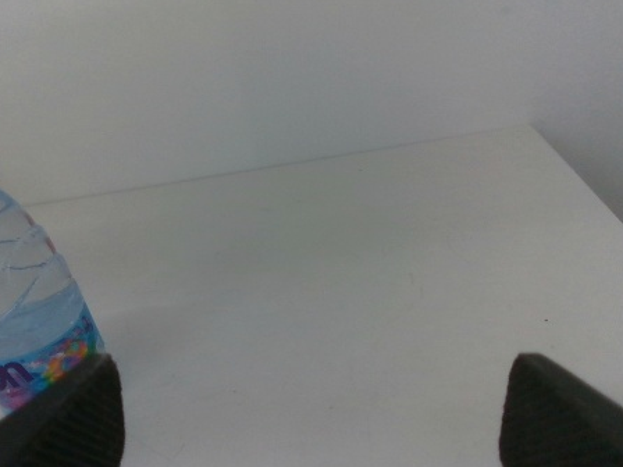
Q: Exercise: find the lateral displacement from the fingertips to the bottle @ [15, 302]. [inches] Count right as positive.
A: -5.6
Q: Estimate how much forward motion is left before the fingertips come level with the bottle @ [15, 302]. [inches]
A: 7.5
